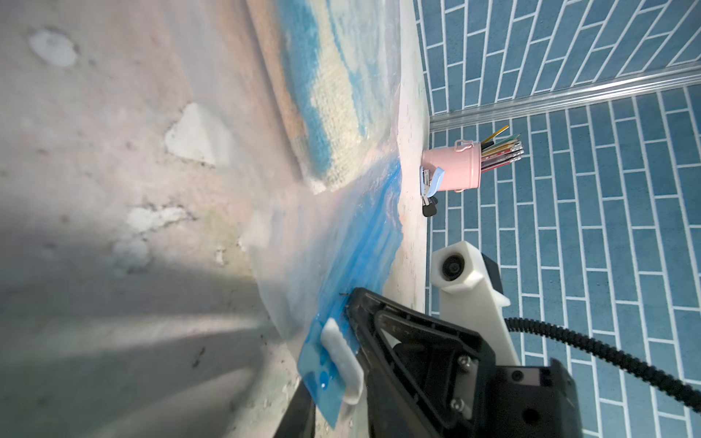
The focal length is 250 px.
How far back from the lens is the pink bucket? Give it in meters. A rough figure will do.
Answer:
0.51 m
